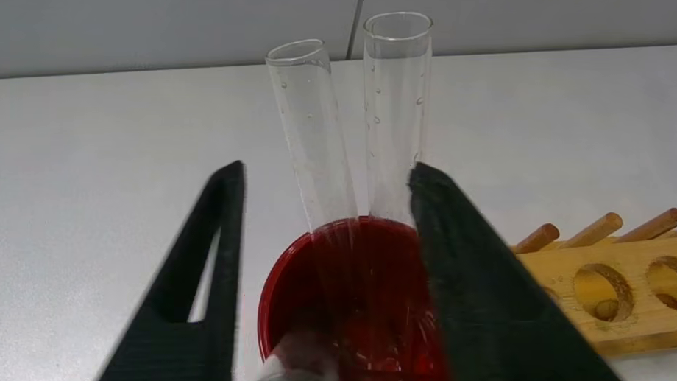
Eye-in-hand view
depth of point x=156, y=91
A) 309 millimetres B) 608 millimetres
A) 309 millimetres
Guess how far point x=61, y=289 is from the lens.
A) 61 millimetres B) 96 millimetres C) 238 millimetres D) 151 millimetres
C) 238 millimetres
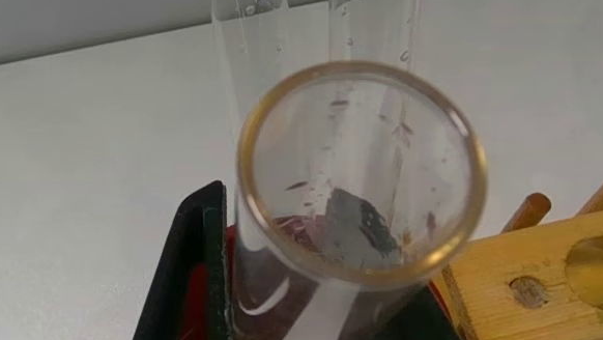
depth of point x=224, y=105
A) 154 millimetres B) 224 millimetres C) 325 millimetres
C) 325 millimetres
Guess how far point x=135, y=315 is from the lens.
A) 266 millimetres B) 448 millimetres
A) 266 millimetres
